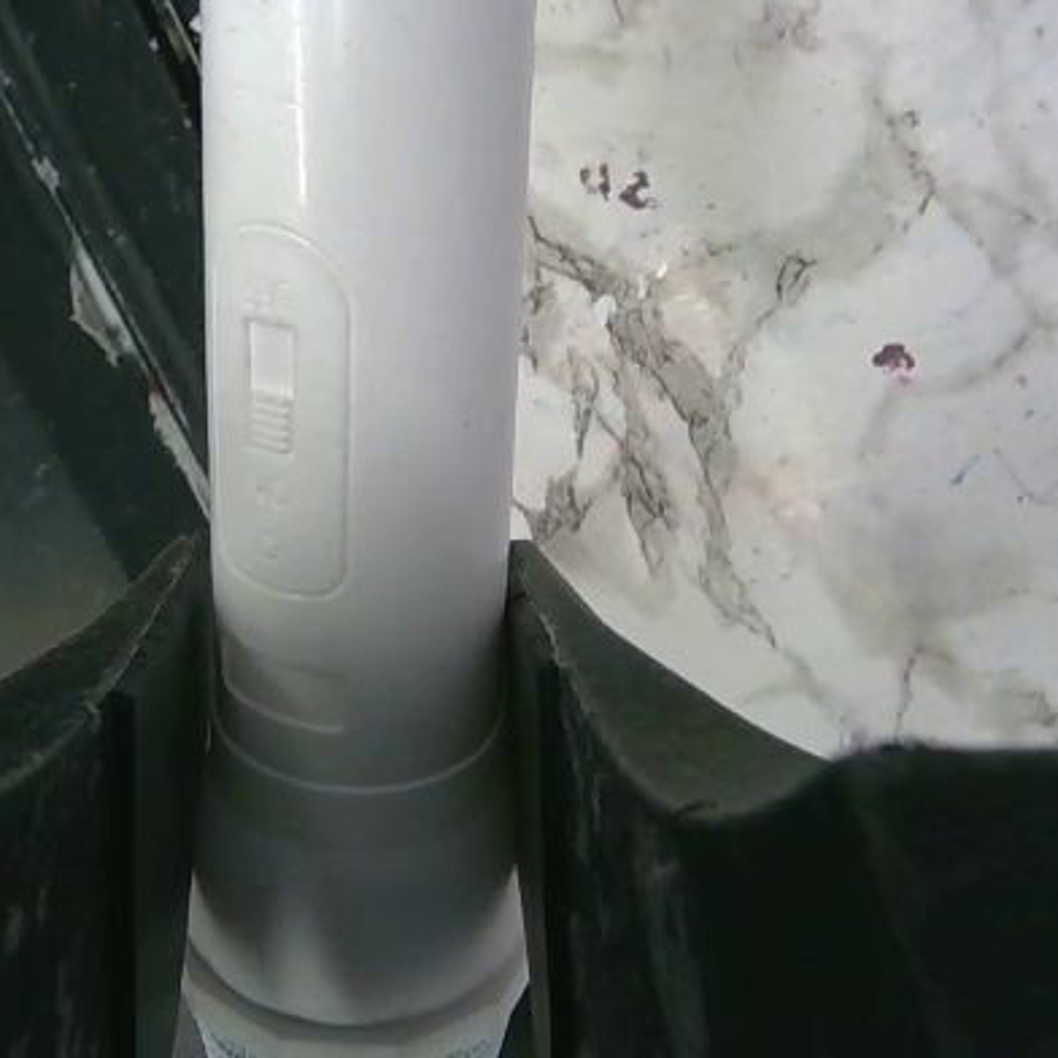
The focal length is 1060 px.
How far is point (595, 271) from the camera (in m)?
0.296
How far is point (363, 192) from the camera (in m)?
0.112
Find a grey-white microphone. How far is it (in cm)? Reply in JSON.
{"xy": [354, 168], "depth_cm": 11.2}
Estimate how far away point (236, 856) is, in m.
0.122
